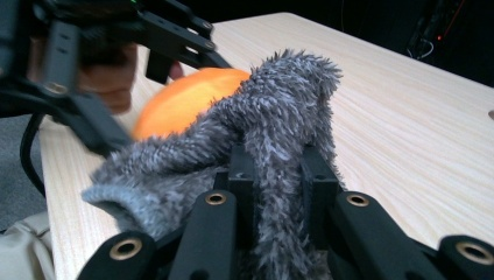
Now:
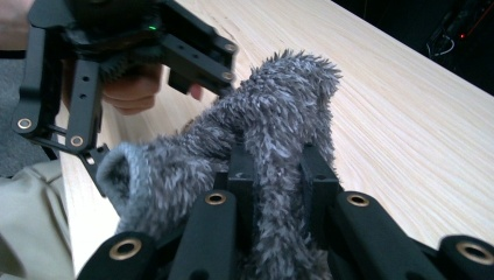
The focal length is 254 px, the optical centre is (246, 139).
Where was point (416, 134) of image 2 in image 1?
[408, 127]
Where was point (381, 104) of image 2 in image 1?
[368, 104]
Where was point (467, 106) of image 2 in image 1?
[454, 95]
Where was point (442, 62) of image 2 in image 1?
[426, 64]
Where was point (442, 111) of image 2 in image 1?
[430, 102]
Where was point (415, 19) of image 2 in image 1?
[391, 28]
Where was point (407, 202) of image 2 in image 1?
[410, 195]
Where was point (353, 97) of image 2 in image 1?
[339, 101]
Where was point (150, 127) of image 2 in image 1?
hidden
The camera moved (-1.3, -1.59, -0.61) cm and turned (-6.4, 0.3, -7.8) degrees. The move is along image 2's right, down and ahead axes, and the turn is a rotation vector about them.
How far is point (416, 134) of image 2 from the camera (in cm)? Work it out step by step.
Match in image 1: (408, 127)
Lens distortion: small
With the camera's turn undone = (408, 127) rotated by (6.4, -0.3, 7.8) degrees = (409, 121)
Parallax in y = 121 − 134 = -13 px
Pixels from centre = 121 − 139 = -18 px
Depth = (focal length × move down − pixels from centre × move ahead) ÷ parallax = (254 × (-1.59) − (-18) × (-0.61)) ÷ (-13) = (-403.86 − 10.98) ÷ (-13) = -414.84 ÷ (-13) = 31.9 cm
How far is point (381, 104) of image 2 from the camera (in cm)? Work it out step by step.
Match in image 1: (368, 104)
Lens distortion: small
With the camera's turn undone = (368, 104) rotated by (6.4, -0.3, 7.8) degrees = (374, 92)
Parallax in y = 92 − 104 = -12 px
Pixels from centre = 92 − 139 = -47 px
Depth = (focal length × move down − pixels from centre × move ahead) ÷ parallax = (254 × (-1.59) − (-47) × (-0.61)) ÷ (-12) = (-403.86 − 28.67) ÷ (-12) = -432.53 ÷ (-12) = 36.0 cm
